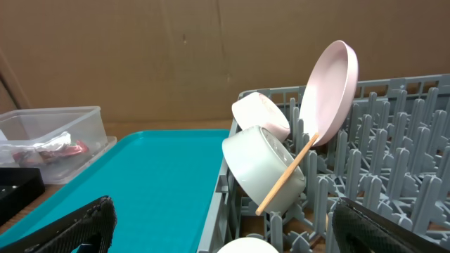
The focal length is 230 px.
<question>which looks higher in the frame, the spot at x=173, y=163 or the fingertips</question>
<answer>the spot at x=173, y=163</answer>
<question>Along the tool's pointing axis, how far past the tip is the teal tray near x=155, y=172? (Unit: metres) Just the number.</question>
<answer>0.303</answer>
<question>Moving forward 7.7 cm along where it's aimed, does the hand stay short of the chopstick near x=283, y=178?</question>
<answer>yes</answer>
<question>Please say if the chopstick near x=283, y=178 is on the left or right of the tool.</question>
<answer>right</answer>
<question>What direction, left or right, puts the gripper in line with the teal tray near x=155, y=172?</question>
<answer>left</answer>
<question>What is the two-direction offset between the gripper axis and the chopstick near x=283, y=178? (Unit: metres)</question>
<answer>right 0.057, down 0.064</answer>
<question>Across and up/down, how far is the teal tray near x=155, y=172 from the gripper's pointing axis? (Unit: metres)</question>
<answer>left 0.137, down 0.203</answer>
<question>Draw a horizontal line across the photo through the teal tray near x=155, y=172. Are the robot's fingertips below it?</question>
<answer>yes</answer>
